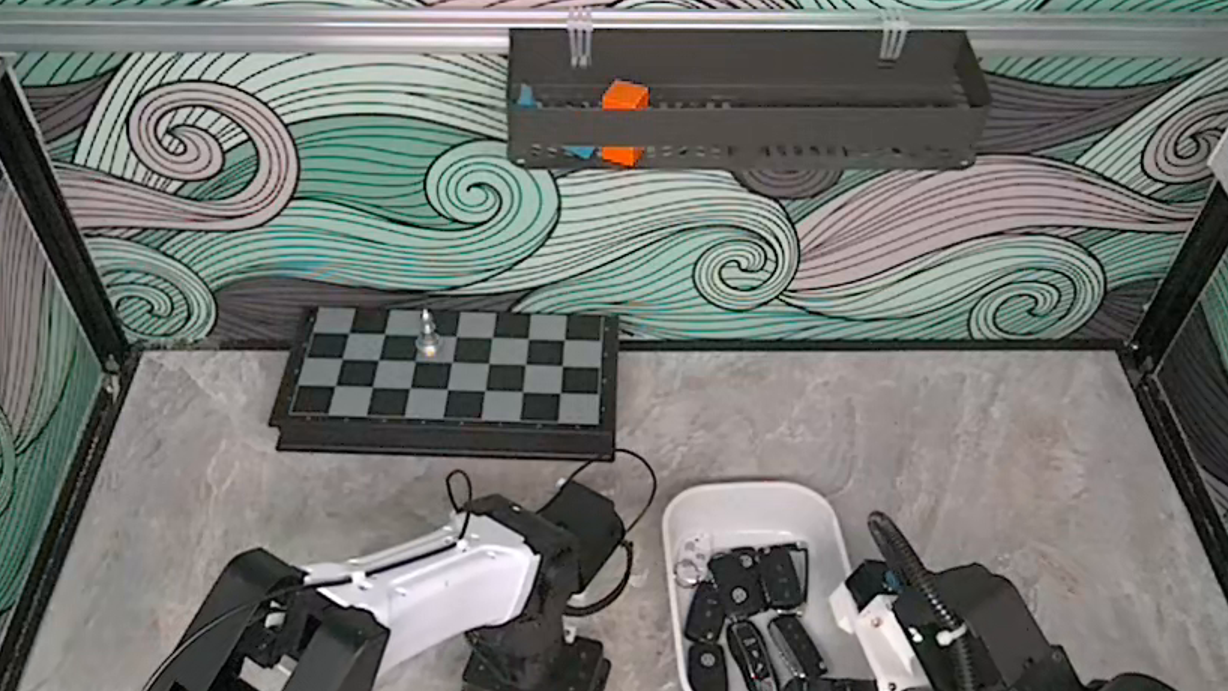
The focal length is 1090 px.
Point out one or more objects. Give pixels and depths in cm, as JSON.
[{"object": "orange block in tray", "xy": [619, 95], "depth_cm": 88.6}, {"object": "black chessboard", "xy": [358, 380], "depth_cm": 115.9}]
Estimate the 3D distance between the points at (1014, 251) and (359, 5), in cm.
72.1
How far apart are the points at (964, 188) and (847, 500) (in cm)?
34.4
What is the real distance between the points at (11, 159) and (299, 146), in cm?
27.4
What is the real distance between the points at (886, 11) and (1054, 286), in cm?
42.6
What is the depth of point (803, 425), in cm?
116.2
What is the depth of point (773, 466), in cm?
113.7
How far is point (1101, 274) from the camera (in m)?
1.214
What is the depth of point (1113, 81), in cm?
103.1
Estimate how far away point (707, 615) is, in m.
0.999
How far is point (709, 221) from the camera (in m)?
1.149
